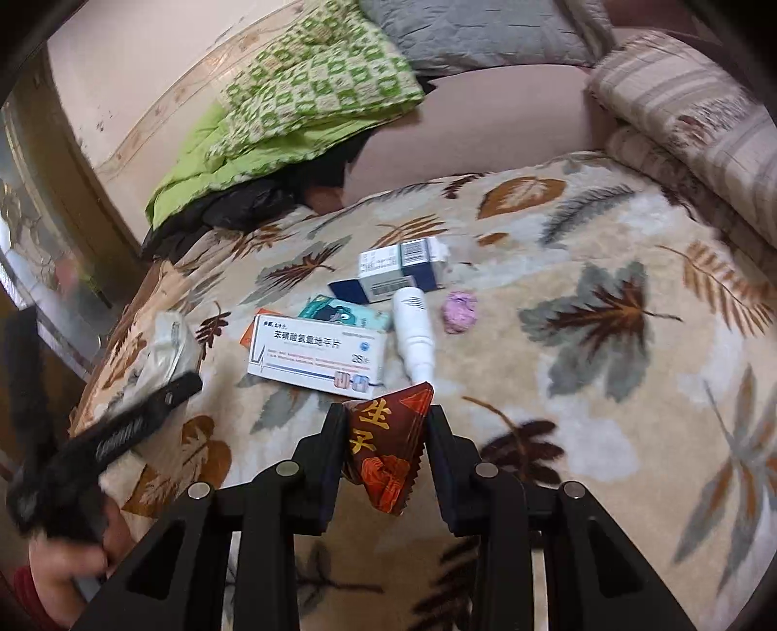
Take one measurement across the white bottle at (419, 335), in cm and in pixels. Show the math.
Actual size ≈ 2.8 cm
Edges: (396, 339), (434, 333)
Size in the image = √((434 − 396)² + (339 − 333)²) = 38 px
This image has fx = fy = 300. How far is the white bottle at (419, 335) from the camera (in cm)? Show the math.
Distance = focal length × actual size / size in the image = 300 × 2.8 / 38 = 22.1 cm
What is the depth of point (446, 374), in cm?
21.1
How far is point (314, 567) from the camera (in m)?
0.135
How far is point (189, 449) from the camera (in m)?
0.231
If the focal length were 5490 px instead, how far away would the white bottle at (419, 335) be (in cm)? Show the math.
Distance = focal length × actual size / size in the image = 5490 × 2.8 / 38 = 404.5 cm
